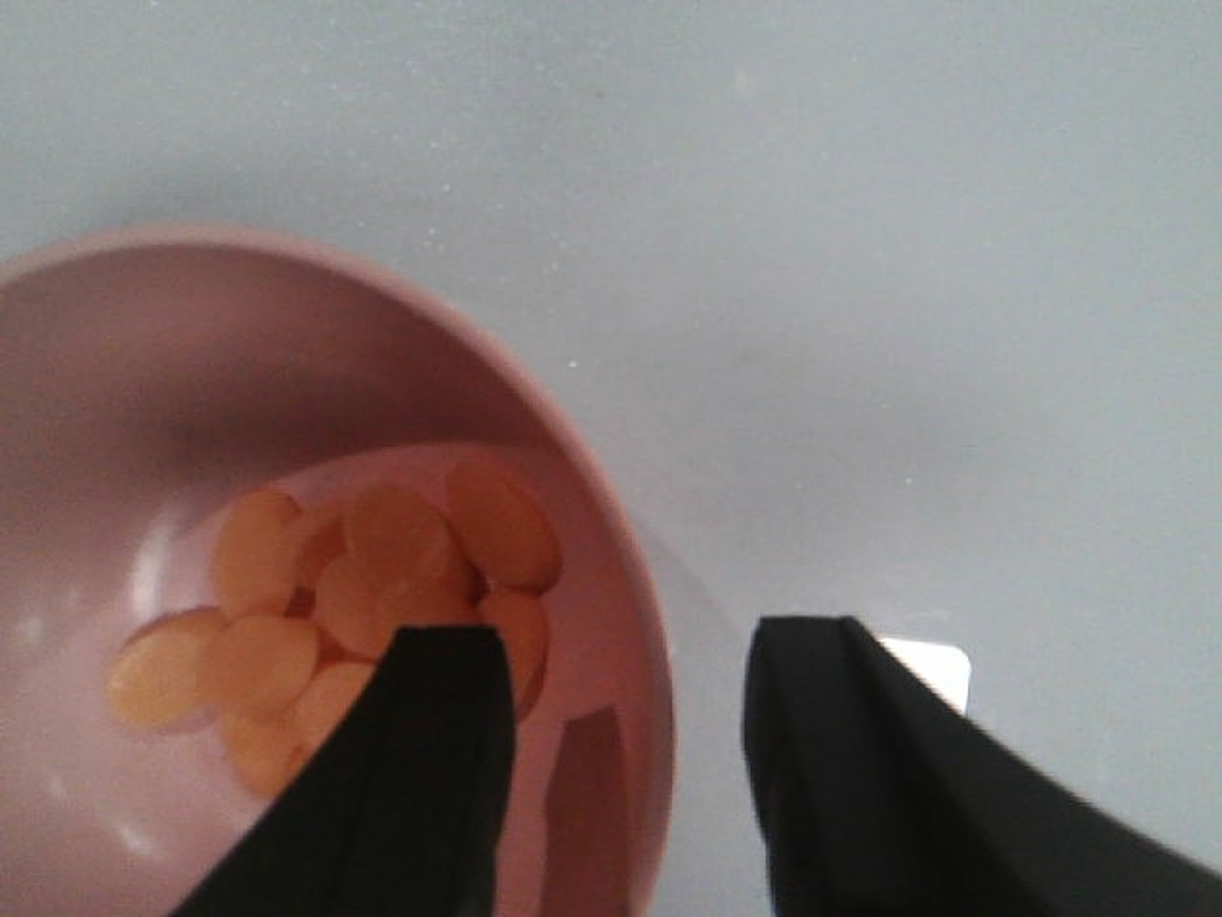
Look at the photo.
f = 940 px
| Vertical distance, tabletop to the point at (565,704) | 0.7 inches |
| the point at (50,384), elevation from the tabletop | 1.3 inches |
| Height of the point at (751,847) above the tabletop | 0.0 inches |
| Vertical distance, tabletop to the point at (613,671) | 1.0 inches |
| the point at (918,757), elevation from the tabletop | 4.2 inches |
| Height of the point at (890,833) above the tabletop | 4.3 inches |
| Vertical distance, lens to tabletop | 7.4 inches |
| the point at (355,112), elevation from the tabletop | 0.0 inches |
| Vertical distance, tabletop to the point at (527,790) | 0.8 inches |
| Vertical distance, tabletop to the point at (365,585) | 0.7 inches |
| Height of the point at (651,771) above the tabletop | 1.7 inches |
